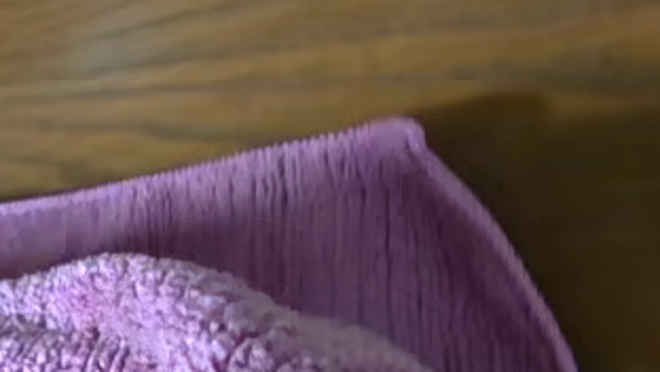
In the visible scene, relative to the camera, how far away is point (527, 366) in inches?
6.05

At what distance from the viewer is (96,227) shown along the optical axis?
0.230m

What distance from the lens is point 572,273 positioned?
0.516 ft

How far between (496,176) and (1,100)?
22.3cm

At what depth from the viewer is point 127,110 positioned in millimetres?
244

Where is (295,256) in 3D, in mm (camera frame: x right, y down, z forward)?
(-10, 19, 187)

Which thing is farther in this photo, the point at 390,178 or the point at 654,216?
the point at 390,178

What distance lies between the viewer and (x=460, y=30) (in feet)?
0.609

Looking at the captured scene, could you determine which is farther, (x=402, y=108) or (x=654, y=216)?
(x=402, y=108)

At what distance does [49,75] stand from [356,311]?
177mm

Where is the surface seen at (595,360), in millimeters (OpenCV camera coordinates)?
(54, 36, 151)

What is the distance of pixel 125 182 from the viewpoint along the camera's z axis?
23.0 centimetres

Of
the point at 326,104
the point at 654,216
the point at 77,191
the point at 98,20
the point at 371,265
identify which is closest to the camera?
the point at 654,216

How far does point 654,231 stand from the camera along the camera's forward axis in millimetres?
152

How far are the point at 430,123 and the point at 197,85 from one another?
3.38 inches

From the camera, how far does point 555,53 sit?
17.2 cm

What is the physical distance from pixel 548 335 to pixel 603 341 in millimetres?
10

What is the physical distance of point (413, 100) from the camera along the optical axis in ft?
0.614

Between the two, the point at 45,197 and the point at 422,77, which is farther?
the point at 45,197

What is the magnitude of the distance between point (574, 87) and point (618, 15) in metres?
0.019

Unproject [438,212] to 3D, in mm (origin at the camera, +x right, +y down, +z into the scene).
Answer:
(25, 6, 171)

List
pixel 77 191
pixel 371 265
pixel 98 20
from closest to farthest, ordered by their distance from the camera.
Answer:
pixel 371 265
pixel 77 191
pixel 98 20

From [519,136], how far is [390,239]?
0.039 metres
